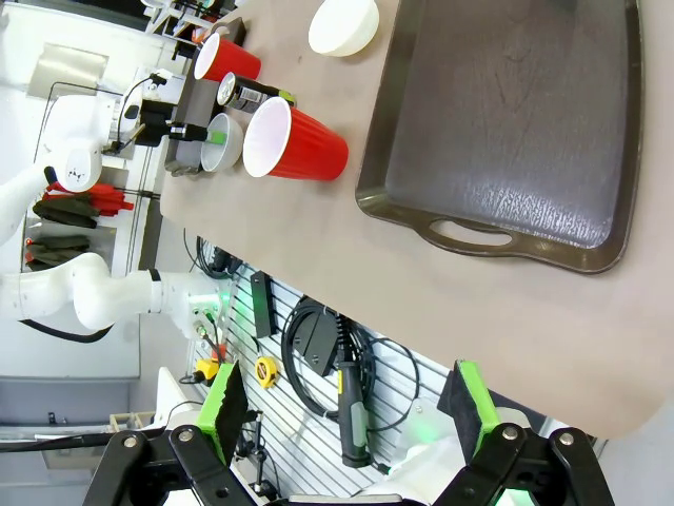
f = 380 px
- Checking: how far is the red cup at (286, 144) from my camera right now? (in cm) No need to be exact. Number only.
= 40
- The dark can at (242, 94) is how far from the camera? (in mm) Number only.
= 509
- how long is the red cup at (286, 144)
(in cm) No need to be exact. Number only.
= 13
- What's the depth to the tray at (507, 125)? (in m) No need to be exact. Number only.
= 0.32
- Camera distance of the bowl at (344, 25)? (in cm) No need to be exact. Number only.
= 44
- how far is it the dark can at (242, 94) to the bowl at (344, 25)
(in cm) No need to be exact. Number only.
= 18
